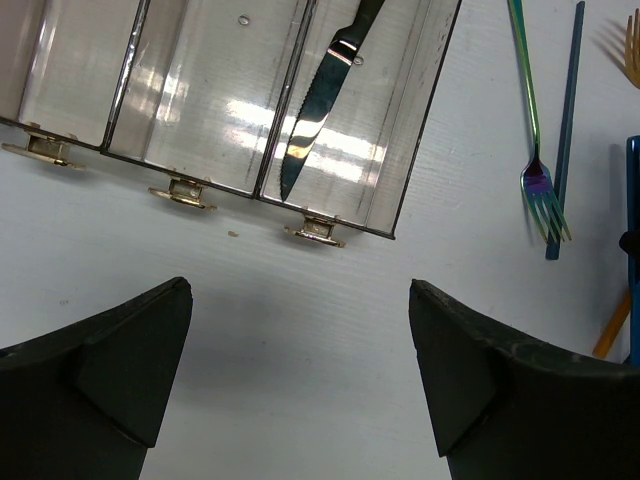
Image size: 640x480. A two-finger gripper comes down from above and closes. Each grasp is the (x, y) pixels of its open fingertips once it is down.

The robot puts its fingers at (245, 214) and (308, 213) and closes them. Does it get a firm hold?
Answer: No

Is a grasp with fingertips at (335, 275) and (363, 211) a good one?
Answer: No

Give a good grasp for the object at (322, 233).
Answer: [[263, 240], [292, 183]]

